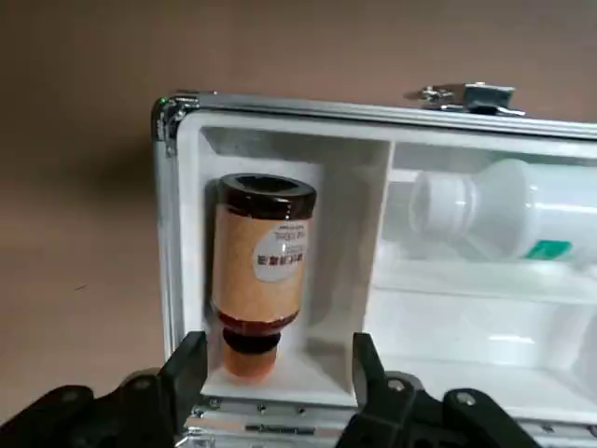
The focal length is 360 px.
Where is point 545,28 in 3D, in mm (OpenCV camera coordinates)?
(157, -128, 230)

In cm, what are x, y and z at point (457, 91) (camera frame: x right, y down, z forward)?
(6.0, -5.3, 13.8)

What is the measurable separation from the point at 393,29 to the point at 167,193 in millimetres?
182

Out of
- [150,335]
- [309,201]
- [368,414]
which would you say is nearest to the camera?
[368,414]

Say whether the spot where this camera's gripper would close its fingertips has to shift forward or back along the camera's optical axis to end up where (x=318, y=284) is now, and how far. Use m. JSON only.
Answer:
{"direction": "forward", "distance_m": 0.047}

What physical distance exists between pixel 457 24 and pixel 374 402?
0.776 feet

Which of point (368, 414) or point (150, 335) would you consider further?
point (150, 335)

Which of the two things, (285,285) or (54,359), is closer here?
(285,285)

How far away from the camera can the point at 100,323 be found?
0.308 m

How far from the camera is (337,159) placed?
0.178 meters

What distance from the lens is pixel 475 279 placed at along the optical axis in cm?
18.1

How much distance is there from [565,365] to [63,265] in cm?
36.3

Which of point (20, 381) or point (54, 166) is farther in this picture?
point (20, 381)

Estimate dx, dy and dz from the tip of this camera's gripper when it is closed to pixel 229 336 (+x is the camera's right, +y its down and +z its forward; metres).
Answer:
(-0.026, 0.002, 0.020)

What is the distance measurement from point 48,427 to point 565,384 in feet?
0.818

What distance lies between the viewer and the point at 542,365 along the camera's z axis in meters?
0.218

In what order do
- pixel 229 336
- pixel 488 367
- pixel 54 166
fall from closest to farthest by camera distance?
pixel 229 336, pixel 488 367, pixel 54 166

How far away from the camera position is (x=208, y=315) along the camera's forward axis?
7.19 inches

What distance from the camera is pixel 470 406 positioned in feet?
0.303

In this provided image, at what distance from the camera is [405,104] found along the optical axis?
246 millimetres

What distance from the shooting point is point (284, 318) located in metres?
0.168

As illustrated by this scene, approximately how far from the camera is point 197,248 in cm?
15.9

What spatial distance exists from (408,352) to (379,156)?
12.4 centimetres

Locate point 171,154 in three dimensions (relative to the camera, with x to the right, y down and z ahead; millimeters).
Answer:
(-51, -30, 143)

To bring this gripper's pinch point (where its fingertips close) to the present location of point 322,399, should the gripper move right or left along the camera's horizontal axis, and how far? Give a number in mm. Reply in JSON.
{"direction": "right", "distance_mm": 20}

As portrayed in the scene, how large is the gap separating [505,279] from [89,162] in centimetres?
28.1

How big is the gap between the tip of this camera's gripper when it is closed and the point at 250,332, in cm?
1.8
